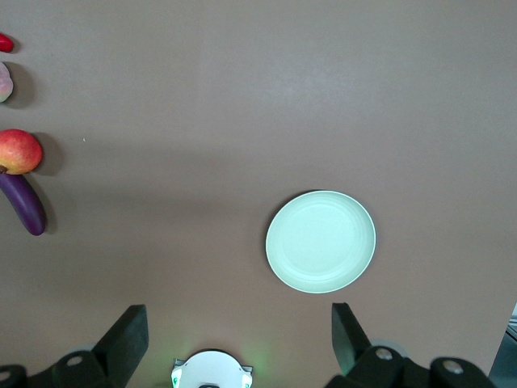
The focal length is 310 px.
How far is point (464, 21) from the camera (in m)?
0.55
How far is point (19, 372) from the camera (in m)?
0.10
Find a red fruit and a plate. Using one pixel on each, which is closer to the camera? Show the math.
Red fruit: pixel (20, 149), depth ≈ 53.7 cm
Plate: pixel (320, 238), depth ≈ 64.9 cm
Comparison: 53.7 < 64.9
Closer: red fruit
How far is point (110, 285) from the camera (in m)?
0.67
